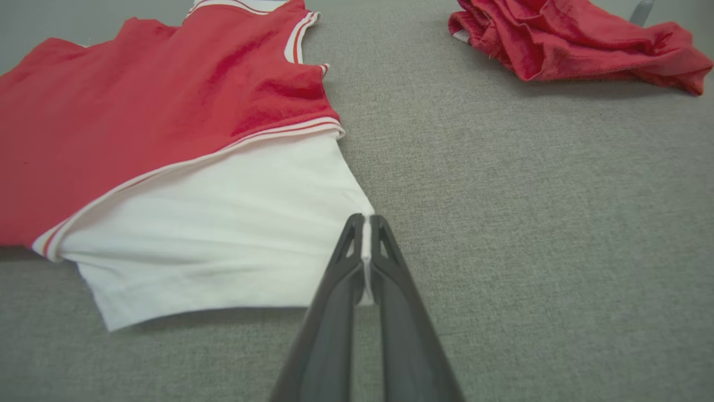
Work out how far pixel (53, 214) is from the camera's viewpoint. Roughly 144 millimeters from the viewpoint.
I'd like the distance from the camera to the white cloth located at (222, 235). Depth: 128 millimeters.
Which is nearest the camera out of pixel (405, 77) and pixel (217, 321)? Pixel (217, 321).
please estimate depth for pixel (626, 350) That's 95 millimeters.
I'd like the distance from the camera to pixel (568, 153). Depth: 148 millimeters.
What depth does the camera see pixel (90, 261) at? That's 125 millimeters.
Quick one: depth of pixel (592, 42)? Close to 166 millimeters.
For the log: distance between pixel (405, 77) and the white cloth located at (222, 235)? I'd say 167 millimeters.
